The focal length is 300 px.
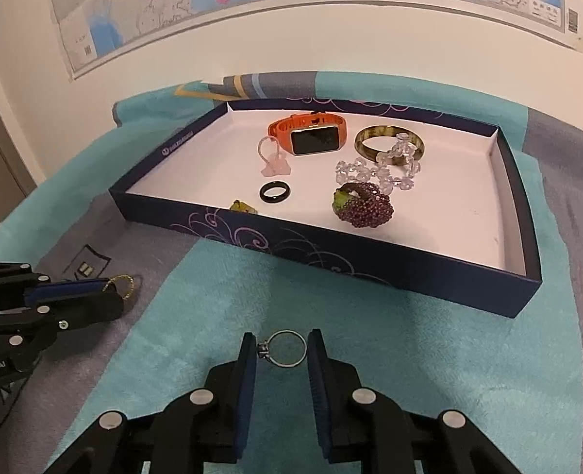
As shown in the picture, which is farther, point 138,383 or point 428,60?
point 428,60

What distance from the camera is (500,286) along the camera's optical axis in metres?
0.112

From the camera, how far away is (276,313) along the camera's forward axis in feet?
0.482

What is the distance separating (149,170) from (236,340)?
18.8 centimetres

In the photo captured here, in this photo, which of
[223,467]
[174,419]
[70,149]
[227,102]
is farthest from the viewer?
[70,149]

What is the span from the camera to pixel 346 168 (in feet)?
0.733

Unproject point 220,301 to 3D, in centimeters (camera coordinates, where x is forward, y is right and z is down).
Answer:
(15.7, -3.9, 3.5)

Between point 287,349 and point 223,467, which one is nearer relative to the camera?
point 223,467

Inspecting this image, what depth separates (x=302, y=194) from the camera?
21.4cm

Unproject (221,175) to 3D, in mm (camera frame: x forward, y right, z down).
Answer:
(253, -61, -55)

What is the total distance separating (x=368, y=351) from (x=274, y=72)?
0.371 m

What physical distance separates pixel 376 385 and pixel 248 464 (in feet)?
0.211

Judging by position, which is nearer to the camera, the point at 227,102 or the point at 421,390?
the point at 421,390

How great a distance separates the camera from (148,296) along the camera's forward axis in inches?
6.55

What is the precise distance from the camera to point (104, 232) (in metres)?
0.223

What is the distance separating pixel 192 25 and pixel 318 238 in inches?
16.22

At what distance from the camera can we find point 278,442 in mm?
100

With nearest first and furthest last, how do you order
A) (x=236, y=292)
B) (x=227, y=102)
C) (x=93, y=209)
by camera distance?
1. (x=236, y=292)
2. (x=93, y=209)
3. (x=227, y=102)

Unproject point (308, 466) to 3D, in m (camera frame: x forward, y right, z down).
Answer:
(0.091, 0.007, 0.089)

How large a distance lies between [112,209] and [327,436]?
27.0cm

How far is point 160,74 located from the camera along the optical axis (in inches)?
17.05

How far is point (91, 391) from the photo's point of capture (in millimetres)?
121

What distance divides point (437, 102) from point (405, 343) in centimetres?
27.5
